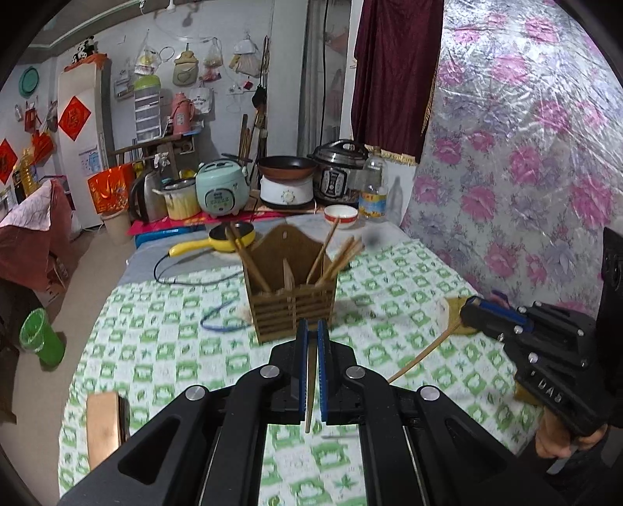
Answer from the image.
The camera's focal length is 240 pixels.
The point at [137, 137] sits 1.416 m from the camera.
Of the point at [326, 110] and the point at [151, 280], the camera is farther from the point at [326, 110].
The point at [137, 137] lies at a distance from the point at [332, 338] of about 2.194 m.
The estimated depth of the point at [234, 132] from the camera is 2.052 m.
The point at [332, 338] appears at a camera distance of 0.434 m.
